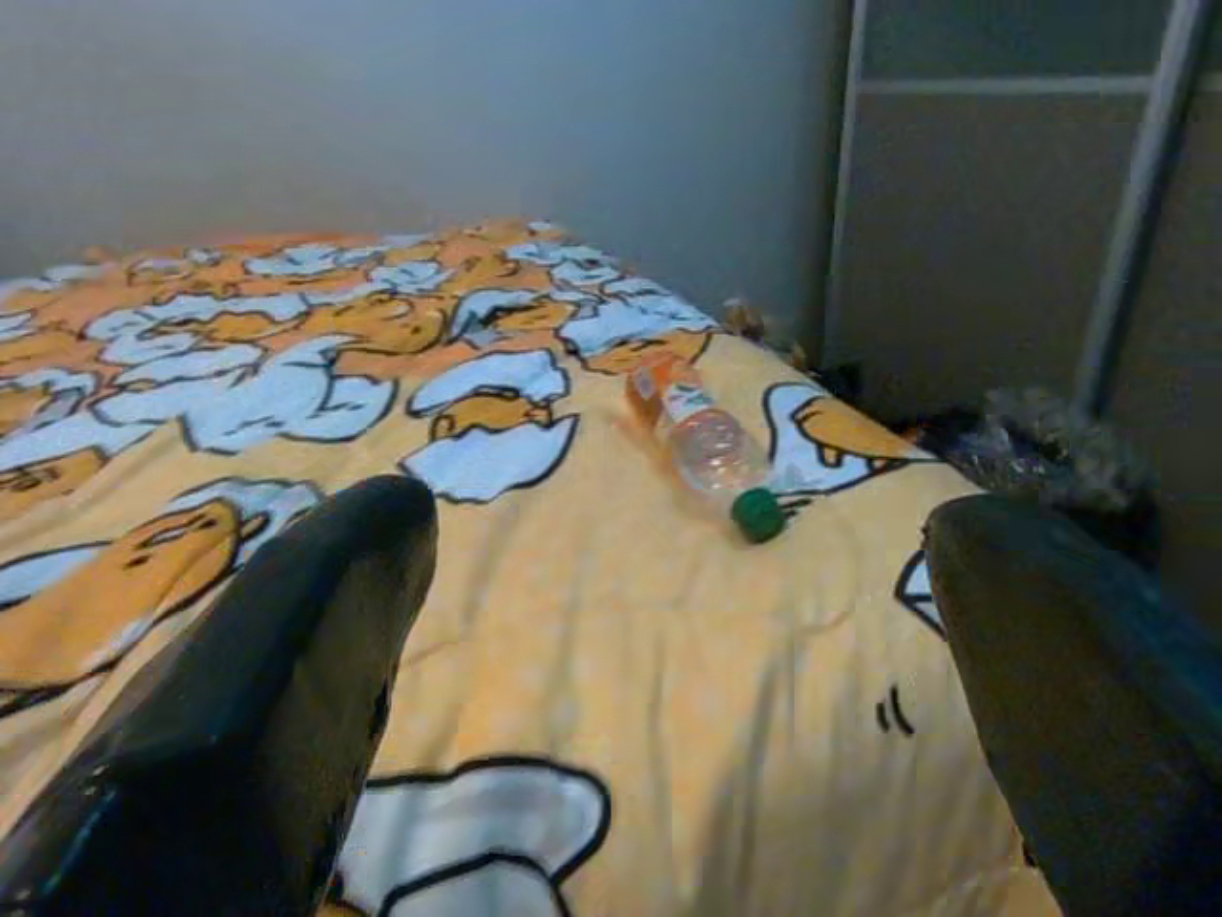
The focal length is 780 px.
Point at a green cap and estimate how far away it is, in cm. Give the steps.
Pixel: (757, 514)
Edges: (745, 491), (769, 537)
Apparent size = sqrt((769 - 745)**2 + (537 - 491)**2) = 52 px
Real size ~ 3.0 cm
Distance from the camera = focal length * real size / apparent size = 780 * 3.0 / 52 = 45.0 cm
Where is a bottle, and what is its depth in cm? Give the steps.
Pixel: (718, 457)
Edges: (681, 473), (737, 425)
Apparent size = sqrt((737 - 681)**2 + (473 - 425)**2) = 74 px
Real size ~ 5.0 cm
Distance from the camera = focal length * real size / apparent size = 780 * 5.0 / 74 = 52.7 cm
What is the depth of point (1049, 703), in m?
0.075
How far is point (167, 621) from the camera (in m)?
0.395
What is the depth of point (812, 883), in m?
0.370
